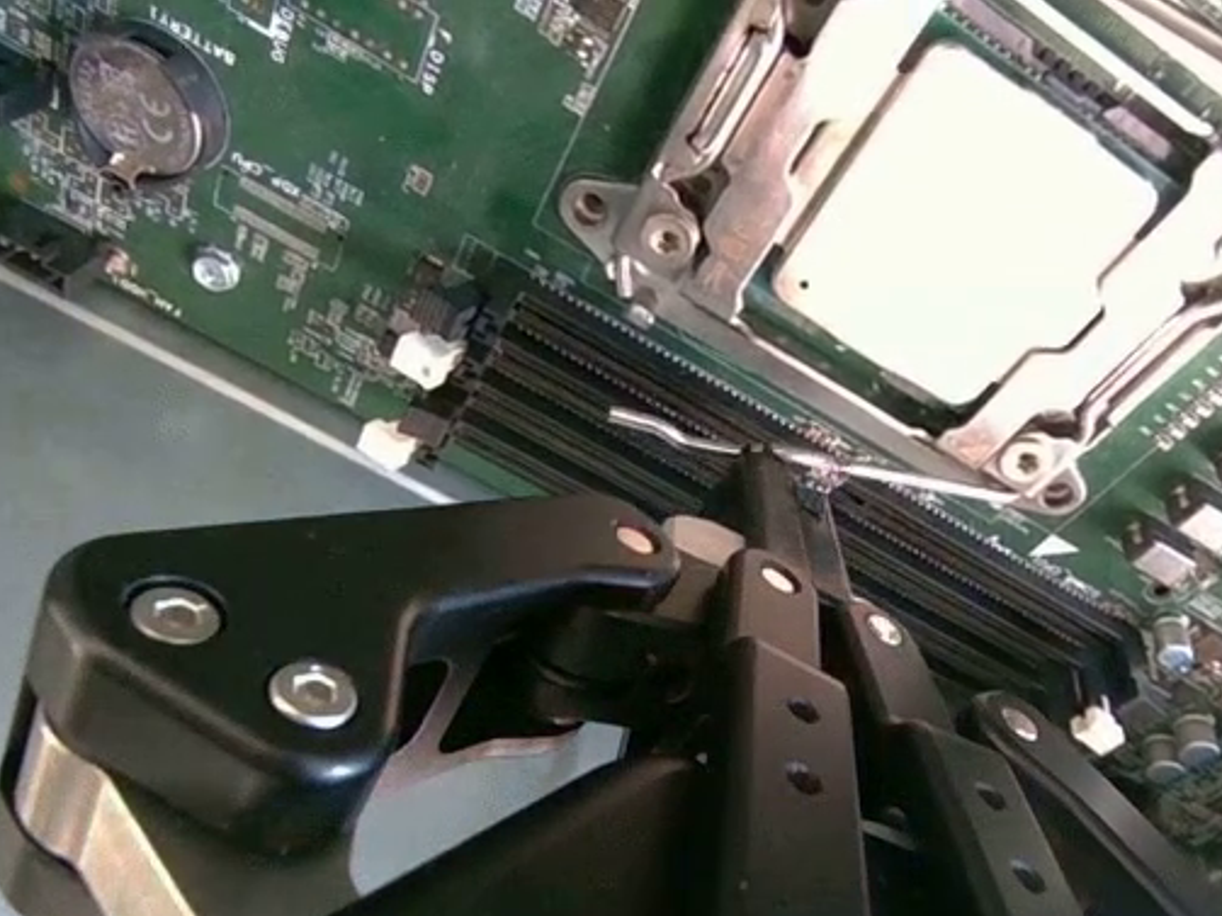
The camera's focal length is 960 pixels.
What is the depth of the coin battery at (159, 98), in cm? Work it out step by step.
Physical size ≈ 2.3 cm
Edge pixels: (75, 119), (217, 84)
Size in pixels = √((217 - 75)² + (119 - 84)²) = 146 px
Distance from the camera = focal length × physical size / size in pixels = 960 × 2.3 / 146 = 15.1 cm
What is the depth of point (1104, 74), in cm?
12.4
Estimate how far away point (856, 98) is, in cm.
12.6
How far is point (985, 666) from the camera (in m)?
0.20
